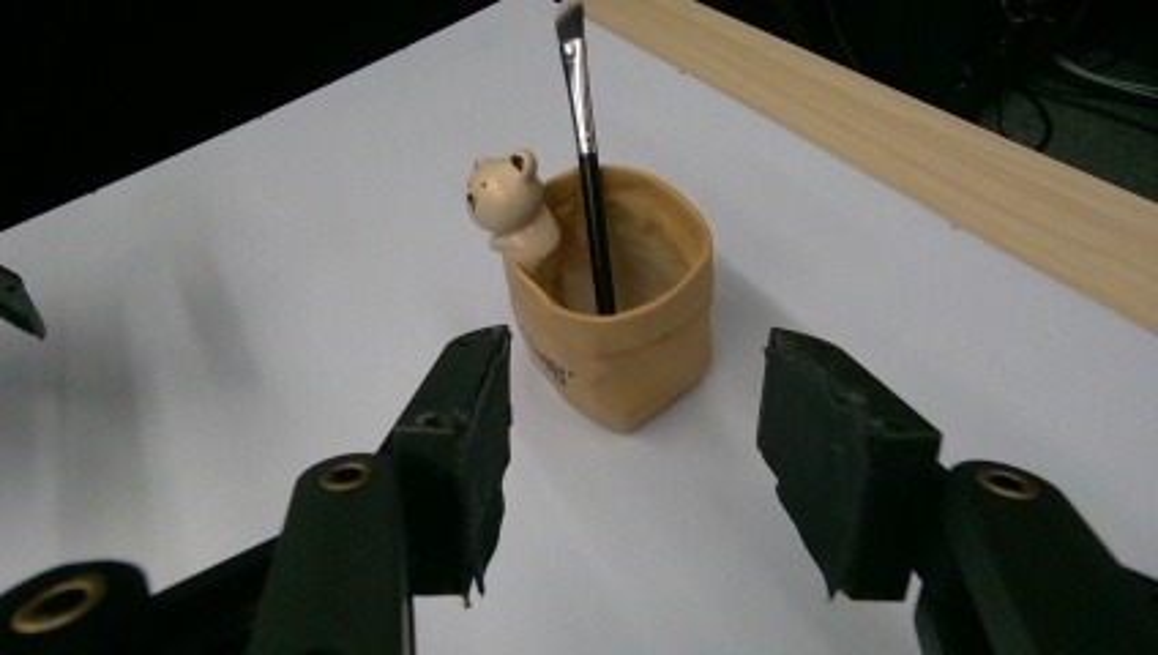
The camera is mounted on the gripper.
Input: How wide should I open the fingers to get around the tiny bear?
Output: 2.4 centimeters
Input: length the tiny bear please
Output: 3.7 centimeters
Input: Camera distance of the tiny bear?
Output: 19.5 centimeters
